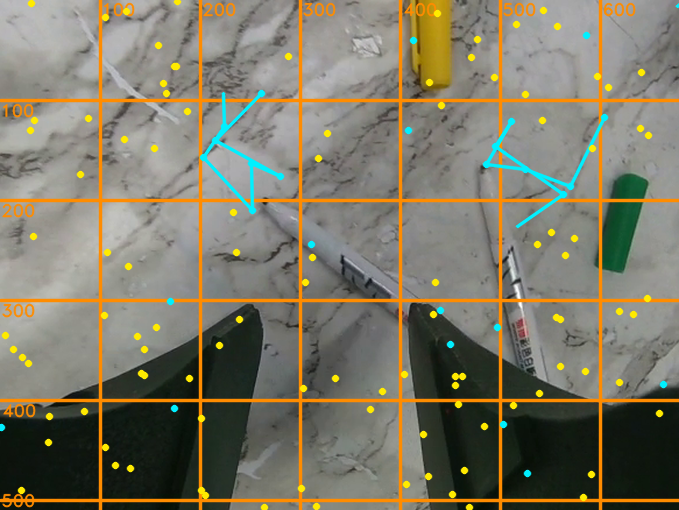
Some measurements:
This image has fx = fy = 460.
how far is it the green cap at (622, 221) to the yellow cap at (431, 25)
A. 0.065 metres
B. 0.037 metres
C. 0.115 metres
C.
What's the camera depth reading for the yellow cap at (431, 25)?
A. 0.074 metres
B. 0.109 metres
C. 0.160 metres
C.
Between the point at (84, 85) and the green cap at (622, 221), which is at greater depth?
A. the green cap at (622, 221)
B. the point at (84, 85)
A.
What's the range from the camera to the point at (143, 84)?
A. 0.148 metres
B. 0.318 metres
A.
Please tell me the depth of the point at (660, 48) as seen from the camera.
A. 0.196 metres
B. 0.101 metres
A.
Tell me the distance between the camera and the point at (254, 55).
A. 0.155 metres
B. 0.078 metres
A.
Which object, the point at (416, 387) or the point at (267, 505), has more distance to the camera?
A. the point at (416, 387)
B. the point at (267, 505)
B.
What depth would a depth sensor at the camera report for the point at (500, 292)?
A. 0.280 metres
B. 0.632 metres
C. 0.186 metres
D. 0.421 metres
C.
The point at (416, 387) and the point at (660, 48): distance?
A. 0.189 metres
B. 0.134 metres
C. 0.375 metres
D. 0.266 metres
A.
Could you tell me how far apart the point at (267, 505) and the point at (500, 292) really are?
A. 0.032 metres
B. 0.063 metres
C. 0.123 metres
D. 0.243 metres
C.
